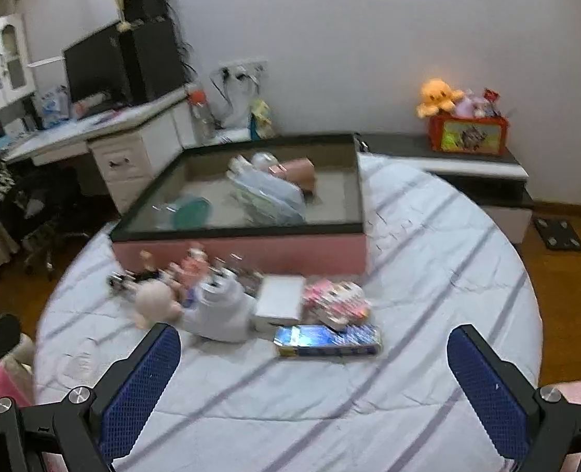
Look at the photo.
Let me know the depth of the spot at 524,142.
Answer: 121.6 cm
I want the depth gap: how far behind the spot at 363,288 is the spot at 278,188?
Answer: 4.4 cm
Does the spot at 413,178 lie farther from the camera than the spot at 505,0?
Answer: no
Depth of the spot at 186,394 from the viewer?
Answer: 21.7 cm
Looking at this photo, what's the depth of the spot at 318,230?
Answer: 27.7 cm
